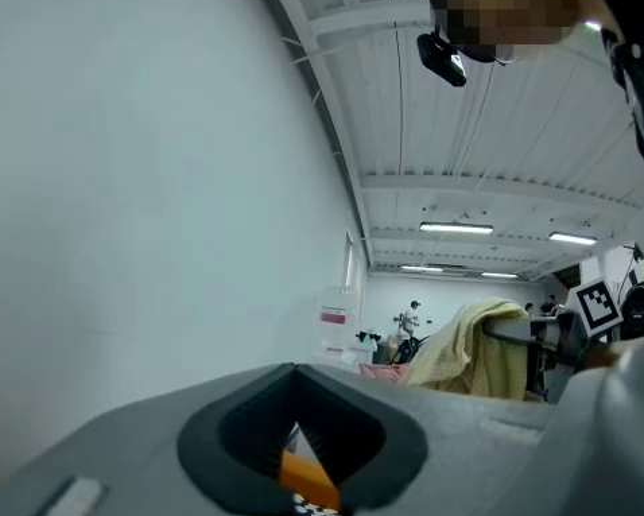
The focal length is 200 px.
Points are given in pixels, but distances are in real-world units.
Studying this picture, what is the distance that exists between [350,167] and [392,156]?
50.7 centimetres

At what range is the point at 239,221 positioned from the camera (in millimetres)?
700

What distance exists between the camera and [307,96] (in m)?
1.324

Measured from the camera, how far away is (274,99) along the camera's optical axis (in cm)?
87.8

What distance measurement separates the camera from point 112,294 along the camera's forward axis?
0.944 feet

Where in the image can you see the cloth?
(487, 349)

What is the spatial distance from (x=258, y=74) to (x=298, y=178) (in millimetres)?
611

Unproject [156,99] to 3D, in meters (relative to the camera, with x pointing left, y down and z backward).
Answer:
(0.403, -0.418, -0.337)

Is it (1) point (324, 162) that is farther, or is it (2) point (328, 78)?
(1) point (324, 162)

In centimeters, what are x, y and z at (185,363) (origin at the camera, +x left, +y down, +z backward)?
(38.4, 30.6, -46.2)

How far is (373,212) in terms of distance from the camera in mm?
3404

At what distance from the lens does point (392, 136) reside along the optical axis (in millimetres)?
1862

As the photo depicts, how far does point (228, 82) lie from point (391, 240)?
3.873 m

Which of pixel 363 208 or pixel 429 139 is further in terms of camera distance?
pixel 363 208

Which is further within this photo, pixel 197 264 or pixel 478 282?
pixel 478 282

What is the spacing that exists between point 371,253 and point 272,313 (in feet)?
13.716

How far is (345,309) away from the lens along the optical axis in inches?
51.00

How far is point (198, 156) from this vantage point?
499 millimetres
